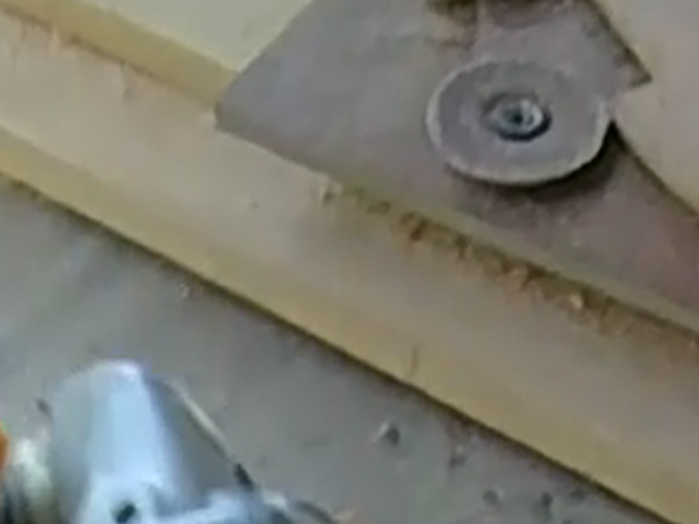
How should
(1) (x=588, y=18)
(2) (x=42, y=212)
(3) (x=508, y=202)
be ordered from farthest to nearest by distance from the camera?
(2) (x=42, y=212) → (1) (x=588, y=18) → (3) (x=508, y=202)

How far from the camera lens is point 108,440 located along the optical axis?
1.284 feet

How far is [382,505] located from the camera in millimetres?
882

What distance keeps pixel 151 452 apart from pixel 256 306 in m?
0.586

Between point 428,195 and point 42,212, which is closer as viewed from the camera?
point 428,195

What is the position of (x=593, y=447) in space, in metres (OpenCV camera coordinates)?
(0.131, 0.100, 0.850)

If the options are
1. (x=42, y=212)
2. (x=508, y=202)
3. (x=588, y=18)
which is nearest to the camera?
(x=508, y=202)

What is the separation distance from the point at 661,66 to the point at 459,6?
5.29 inches

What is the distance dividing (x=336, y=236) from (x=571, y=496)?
0.680 ft

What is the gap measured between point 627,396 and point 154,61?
395 mm

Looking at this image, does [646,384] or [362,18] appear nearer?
[646,384]

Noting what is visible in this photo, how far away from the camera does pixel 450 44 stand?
93.1cm

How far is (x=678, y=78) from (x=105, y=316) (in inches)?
15.07

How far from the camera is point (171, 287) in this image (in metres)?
1.008

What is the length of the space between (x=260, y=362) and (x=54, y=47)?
275mm

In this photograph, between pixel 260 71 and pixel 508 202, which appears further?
pixel 260 71

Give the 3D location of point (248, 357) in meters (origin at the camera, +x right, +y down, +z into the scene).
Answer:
(-0.061, 0.058, 0.968)

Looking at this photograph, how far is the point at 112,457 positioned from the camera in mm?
389

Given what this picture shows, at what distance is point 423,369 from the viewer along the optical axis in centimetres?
89.8

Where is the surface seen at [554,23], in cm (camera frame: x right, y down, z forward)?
(12.0, -14.0, 93.1)

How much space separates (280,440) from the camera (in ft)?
3.019

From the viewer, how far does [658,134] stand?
0.858 meters

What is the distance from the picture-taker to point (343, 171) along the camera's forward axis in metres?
0.877
